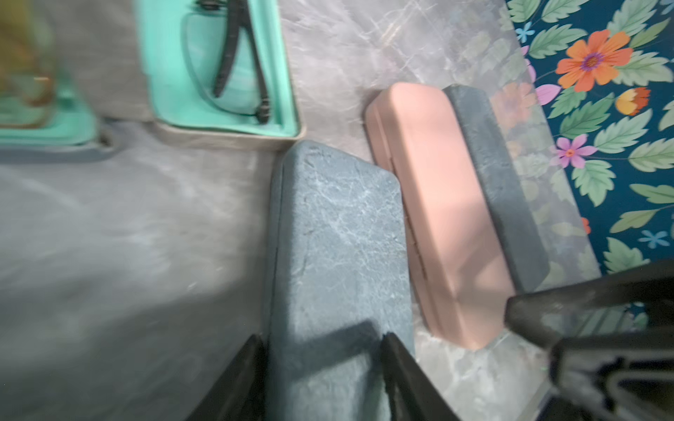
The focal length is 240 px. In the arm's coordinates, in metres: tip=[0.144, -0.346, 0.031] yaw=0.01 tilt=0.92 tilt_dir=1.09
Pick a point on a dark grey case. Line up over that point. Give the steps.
Dark grey case: at (500, 182)
Spot straight below the gripper: (327, 344)
Error right in the image ≈ 0.152 m
Error up in the image ≈ 0.096 m
Image right, in the arm's axes = (cos(yaw), sin(yaw)) = (cos(0.01), sin(0.01)) = (1.000, 0.010)
Image up, in the arm's axes = (-sin(yaw), cos(yaw)) = (-0.010, 1.000)
Move = error right × image right + error up × image up = 0.152 × (1.000, 0.010) + 0.096 × (-0.010, 1.000) = (0.151, 0.098) m
New position = tip + move = (0.144, -0.346) + (0.151, 0.098) = (0.295, -0.248) m
Distance to move = √(0.151² + 0.098²) = 0.180 m
Already lined up (within 0.02 m)? 0.180 ≥ 0.02, so no
